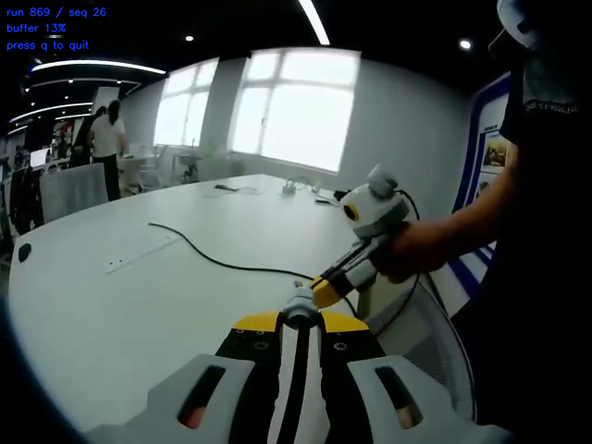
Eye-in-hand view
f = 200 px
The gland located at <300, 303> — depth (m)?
The gland located at <300, 303> sits about 0.11 metres away.
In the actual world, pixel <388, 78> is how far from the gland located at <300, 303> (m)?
Roughly 2.84 metres.
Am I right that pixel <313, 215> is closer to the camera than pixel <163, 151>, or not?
Yes.
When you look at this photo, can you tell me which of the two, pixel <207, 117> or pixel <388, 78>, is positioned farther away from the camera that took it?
That's pixel <207, 117>.
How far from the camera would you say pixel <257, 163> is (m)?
Close to 2.81 metres.
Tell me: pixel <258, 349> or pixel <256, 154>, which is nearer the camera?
I'd say pixel <258, 349>.
